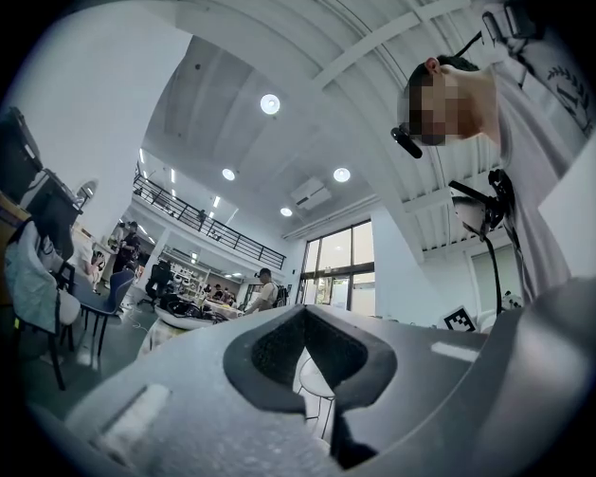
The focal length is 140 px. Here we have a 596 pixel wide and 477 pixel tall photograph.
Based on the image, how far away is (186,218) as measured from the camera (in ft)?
15.836

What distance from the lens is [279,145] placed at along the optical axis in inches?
181.90

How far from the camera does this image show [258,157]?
5.206 metres

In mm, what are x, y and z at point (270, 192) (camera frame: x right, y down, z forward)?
(-1311, -2207, 6528)

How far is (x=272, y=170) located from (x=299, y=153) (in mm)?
1463

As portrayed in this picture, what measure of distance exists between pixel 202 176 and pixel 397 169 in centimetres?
749.0

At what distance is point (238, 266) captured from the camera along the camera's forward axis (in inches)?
254.60

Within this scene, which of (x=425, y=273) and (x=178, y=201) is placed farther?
(x=178, y=201)

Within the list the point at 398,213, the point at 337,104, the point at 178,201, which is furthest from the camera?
the point at 178,201

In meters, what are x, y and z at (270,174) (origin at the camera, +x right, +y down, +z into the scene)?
(-1.197, -2.746, 5.806)

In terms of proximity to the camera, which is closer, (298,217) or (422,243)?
(422,243)

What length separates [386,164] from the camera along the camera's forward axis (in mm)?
1426

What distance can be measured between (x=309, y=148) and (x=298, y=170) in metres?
1.019

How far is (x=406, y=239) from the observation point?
7.304 ft

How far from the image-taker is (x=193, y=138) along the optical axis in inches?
181.77

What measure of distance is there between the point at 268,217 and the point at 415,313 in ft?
23.741

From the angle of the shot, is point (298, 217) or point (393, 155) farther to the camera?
point (298, 217)

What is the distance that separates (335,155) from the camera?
14.610 feet

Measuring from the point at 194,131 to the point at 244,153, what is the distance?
2.460 m

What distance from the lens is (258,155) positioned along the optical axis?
5133 millimetres

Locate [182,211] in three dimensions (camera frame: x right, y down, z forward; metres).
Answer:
(-4.753, -1.065, 4.918)

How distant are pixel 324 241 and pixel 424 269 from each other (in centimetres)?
413.2

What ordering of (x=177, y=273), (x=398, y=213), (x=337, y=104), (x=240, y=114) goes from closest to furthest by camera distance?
(x=337, y=104)
(x=398, y=213)
(x=240, y=114)
(x=177, y=273)
